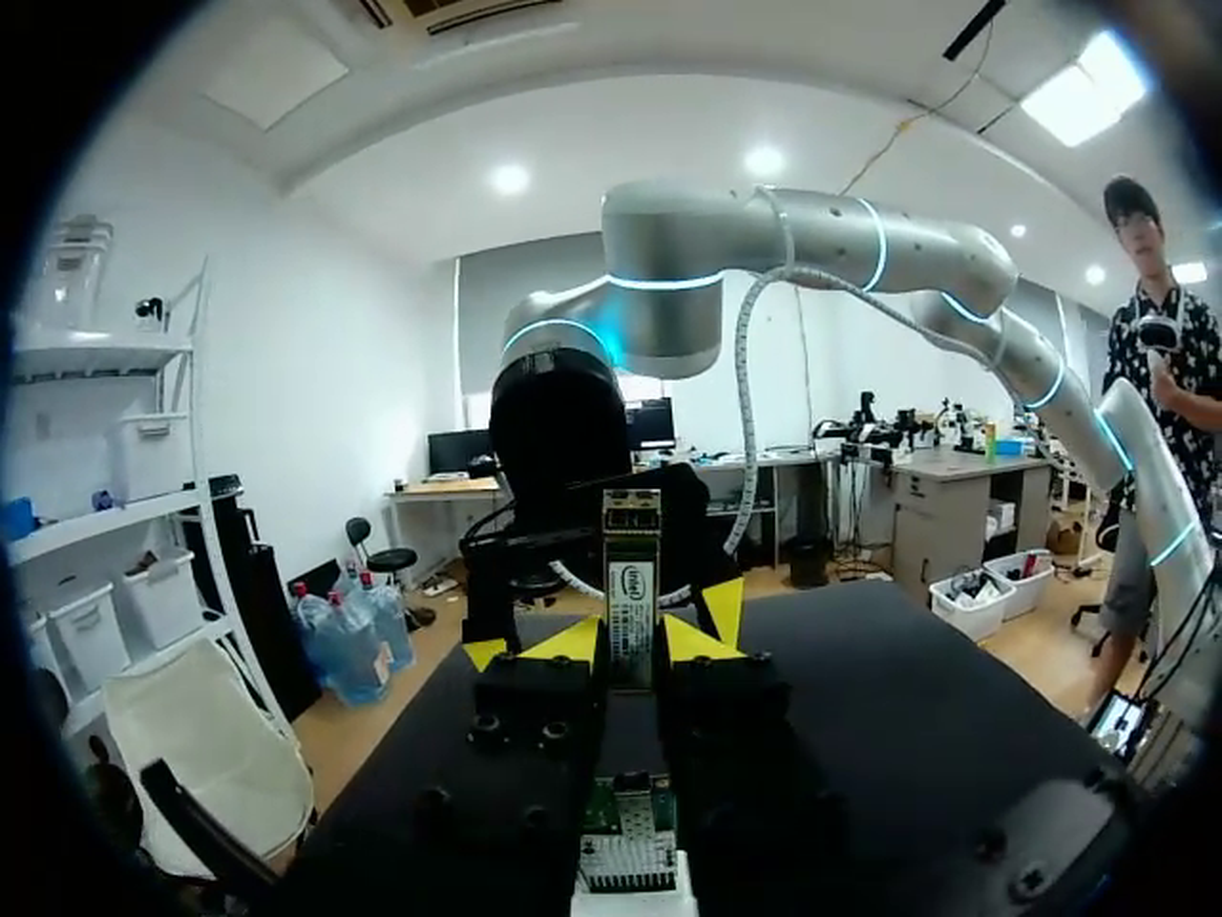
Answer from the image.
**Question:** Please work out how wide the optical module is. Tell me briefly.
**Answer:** About 0.015 m, judging by the image.

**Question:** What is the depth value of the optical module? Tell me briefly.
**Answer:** It's roughly 0.117 m from the lens.

